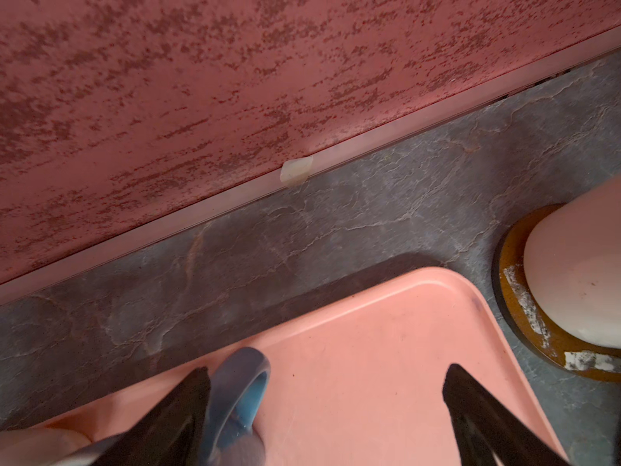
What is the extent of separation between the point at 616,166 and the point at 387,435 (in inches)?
10.04

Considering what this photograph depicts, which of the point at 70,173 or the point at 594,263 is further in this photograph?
the point at 70,173

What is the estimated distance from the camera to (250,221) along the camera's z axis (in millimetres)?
230

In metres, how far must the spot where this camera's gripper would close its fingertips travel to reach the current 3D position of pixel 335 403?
0.101

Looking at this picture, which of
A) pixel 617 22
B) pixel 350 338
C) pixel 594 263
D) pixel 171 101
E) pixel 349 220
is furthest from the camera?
pixel 617 22

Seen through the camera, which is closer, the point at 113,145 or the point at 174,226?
the point at 113,145

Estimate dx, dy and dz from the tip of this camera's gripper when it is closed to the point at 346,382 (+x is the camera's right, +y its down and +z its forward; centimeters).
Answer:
(2.0, 4.6, 8.5)

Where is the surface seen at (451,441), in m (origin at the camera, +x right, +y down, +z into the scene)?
(0.089, 0.121, 0.159)

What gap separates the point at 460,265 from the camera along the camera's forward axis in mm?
190

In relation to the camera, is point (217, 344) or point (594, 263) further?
point (217, 344)

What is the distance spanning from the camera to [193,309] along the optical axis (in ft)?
0.710

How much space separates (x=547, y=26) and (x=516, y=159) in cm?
11.5

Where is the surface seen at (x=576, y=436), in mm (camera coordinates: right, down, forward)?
(162, 116, 150)

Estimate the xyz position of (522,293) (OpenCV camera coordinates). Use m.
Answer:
(0.142, 0.038, 0.167)

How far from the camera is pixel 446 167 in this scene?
213mm

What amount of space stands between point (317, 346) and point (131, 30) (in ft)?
0.647

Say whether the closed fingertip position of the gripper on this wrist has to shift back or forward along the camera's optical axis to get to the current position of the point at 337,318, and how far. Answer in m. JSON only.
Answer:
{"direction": "forward", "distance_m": 0.097}

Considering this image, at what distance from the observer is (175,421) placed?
7.7 centimetres

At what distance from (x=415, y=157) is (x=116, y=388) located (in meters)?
0.293

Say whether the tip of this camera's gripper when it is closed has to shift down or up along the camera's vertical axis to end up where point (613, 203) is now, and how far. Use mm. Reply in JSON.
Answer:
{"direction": "up", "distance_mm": 62}

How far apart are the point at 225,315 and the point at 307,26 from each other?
192 mm

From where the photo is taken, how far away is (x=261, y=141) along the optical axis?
222 millimetres

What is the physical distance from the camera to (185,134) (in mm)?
191

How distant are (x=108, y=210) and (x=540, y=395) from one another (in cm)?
34.8

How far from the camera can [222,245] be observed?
0.229 m

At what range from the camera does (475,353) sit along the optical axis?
0.558 feet

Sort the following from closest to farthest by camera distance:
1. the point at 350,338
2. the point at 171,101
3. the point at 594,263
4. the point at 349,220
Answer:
the point at 594,263, the point at 171,101, the point at 350,338, the point at 349,220
